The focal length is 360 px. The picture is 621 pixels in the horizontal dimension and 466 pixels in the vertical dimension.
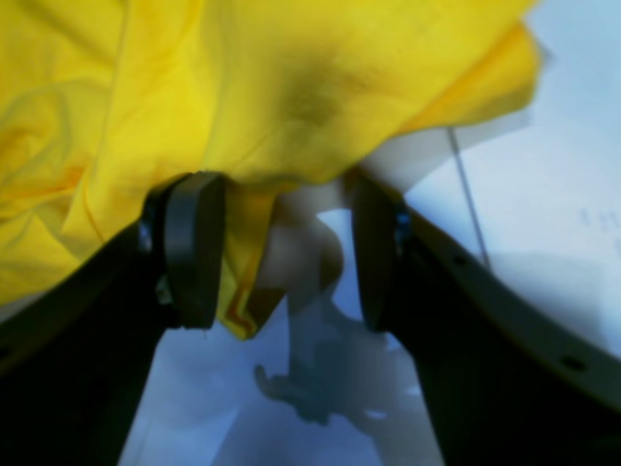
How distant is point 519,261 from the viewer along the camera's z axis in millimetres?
123

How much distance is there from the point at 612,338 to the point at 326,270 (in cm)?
9.4

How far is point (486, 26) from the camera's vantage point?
9.3 centimetres

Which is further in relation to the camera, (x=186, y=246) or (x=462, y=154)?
(x=462, y=154)

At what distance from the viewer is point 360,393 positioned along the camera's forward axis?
0.148 meters

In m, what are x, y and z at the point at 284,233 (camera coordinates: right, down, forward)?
(-0.012, 0.000, 0.152)

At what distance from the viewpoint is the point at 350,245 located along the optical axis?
0.142m

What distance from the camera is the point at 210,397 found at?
0.182m

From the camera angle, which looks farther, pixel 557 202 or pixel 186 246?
pixel 557 202

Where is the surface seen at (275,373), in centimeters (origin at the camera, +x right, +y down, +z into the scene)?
(-1.6, 6.5, 16.4)

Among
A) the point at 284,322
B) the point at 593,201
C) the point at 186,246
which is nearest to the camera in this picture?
the point at 186,246

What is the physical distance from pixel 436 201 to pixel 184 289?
90 mm

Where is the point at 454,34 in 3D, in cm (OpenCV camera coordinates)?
(3.7, -5.1, 9.4)

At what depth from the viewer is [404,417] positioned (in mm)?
142

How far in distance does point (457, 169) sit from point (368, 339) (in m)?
0.072

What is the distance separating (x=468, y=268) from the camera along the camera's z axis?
0.076 metres

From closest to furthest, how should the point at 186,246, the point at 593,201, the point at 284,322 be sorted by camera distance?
the point at 186,246, the point at 593,201, the point at 284,322

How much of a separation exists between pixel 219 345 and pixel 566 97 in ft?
0.553

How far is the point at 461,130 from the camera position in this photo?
124 mm

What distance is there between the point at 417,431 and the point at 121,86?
177 mm

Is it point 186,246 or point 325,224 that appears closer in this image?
point 186,246

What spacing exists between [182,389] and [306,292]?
0.326ft

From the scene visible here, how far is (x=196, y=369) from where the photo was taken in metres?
0.183
